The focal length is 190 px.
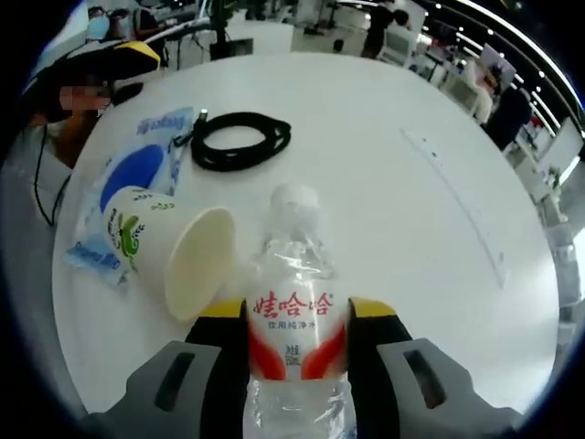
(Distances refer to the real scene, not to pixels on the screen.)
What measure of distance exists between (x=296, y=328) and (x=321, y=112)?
0.871ft

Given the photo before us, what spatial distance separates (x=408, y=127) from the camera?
0.27 metres

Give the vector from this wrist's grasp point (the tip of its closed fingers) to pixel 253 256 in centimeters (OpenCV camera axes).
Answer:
(-4.3, -2.5, 1.1)

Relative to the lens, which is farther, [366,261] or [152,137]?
[152,137]

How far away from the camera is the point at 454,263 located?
149 mm

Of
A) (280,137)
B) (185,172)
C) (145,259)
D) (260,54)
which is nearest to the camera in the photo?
(145,259)

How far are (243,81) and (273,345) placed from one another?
0.39 m

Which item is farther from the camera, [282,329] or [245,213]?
[245,213]

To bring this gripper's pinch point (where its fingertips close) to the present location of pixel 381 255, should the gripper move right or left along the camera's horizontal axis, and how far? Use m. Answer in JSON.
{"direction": "right", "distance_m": 0.059}

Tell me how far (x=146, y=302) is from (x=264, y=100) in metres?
0.29

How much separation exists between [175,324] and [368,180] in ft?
0.71

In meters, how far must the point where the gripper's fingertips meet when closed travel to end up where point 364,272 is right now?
0.04

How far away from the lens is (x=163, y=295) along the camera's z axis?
2.60 inches

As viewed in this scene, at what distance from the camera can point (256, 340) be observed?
7.3 centimetres

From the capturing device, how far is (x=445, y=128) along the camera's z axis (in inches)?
12.16

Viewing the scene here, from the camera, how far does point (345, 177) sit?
186 millimetres

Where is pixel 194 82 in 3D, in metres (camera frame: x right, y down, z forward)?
(-0.215, -0.279, 0.294)

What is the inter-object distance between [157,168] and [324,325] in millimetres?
211

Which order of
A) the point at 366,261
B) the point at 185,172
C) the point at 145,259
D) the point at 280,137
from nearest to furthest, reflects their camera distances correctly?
the point at 145,259, the point at 366,261, the point at 185,172, the point at 280,137

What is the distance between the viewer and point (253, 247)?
0.14 meters

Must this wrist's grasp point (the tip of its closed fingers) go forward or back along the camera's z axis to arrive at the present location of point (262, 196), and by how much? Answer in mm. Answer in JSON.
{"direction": "forward", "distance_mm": 38}

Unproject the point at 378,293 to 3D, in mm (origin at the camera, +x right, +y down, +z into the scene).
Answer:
(63, 60, 133)

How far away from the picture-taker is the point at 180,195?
0.517ft

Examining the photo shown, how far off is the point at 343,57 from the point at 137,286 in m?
0.77

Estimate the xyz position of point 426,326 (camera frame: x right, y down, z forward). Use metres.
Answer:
(0.110, 0.094, 0.118)

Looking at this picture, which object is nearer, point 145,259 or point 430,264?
point 145,259

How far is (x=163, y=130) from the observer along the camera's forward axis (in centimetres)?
18.8
